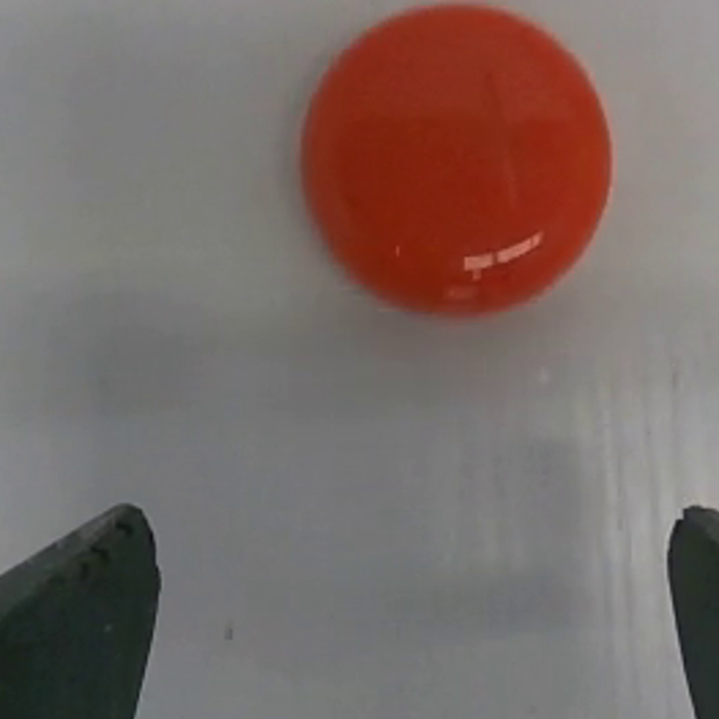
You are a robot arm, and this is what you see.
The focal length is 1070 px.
What's the actual width across the red disc at (x=455, y=154)? Use a full sentence.
=> The physical width of the red disc at (x=455, y=154) comes out to 1.9 inches.
distance camera the red disc at (x=455, y=154)
Use a full sentence.
=> Relative to the camera, the red disc at (x=455, y=154) sits at a depth of 6.4 inches.
